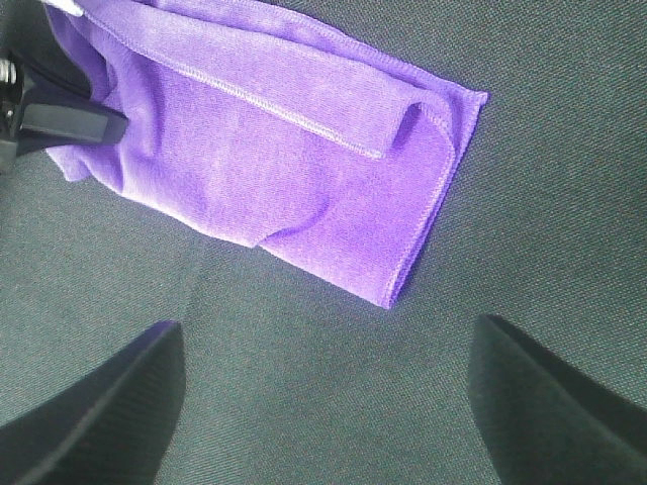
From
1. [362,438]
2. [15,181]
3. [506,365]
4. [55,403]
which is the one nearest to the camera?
[55,403]

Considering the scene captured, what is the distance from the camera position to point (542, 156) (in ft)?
0.893

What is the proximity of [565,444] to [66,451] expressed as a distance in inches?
3.17

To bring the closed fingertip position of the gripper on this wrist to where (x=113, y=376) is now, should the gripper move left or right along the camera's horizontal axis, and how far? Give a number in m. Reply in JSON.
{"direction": "left", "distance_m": 0.043}

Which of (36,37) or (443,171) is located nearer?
(443,171)

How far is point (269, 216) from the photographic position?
314 millimetres

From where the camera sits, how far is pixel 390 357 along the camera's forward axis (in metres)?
0.302

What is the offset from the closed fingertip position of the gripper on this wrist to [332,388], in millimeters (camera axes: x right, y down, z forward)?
(0, 62, 198)

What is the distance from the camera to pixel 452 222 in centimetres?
28.7

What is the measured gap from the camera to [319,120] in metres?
0.293

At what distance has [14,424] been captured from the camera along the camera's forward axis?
0.254ft

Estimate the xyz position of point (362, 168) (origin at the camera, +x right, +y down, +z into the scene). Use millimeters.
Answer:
(23, -33, 296)

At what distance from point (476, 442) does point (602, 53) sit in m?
0.221

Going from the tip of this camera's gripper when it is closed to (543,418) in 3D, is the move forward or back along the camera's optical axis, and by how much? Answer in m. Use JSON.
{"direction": "back", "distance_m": 0.022}

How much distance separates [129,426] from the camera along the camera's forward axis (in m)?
0.099

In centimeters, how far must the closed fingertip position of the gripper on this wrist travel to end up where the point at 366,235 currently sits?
18.3

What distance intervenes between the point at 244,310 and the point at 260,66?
0.153 metres

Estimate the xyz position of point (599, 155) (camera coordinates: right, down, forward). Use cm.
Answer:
(14.3, -3.6, 26.5)

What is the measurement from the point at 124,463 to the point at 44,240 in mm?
318

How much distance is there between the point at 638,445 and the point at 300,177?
0.244 meters

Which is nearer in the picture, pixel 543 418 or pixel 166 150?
pixel 543 418

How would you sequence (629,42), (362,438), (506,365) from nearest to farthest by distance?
1. (506,365)
2. (629,42)
3. (362,438)

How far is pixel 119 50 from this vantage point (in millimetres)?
333

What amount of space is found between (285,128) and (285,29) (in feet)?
0.192

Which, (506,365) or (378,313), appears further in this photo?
(378,313)

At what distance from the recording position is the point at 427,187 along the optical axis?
0.933ft

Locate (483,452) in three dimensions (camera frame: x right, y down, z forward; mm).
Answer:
(91, 130, 291)
